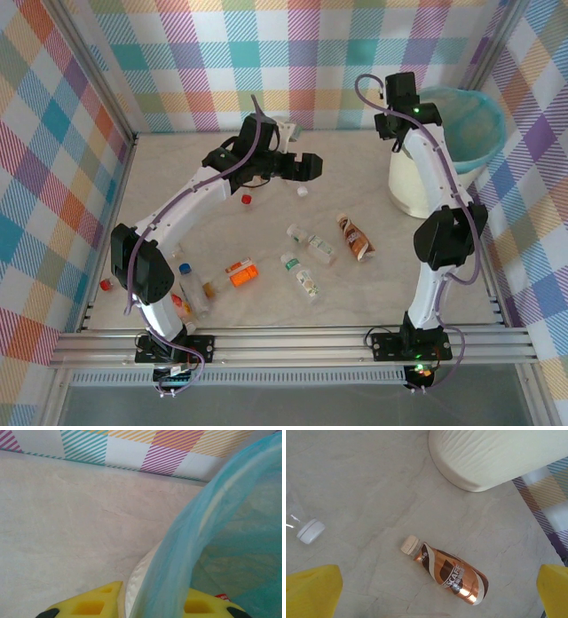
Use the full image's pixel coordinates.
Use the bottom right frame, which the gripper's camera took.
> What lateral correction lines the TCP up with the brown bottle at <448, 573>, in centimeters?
Right 1.8 cm.
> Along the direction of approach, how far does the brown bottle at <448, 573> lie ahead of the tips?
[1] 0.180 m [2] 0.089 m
1
